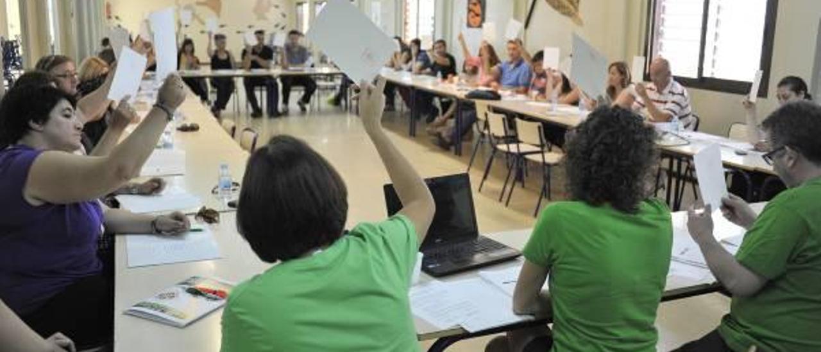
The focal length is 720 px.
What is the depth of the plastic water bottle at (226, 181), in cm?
334.0
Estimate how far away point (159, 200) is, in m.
3.105
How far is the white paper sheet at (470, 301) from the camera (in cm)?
204.7
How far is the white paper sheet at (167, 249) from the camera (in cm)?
247.7
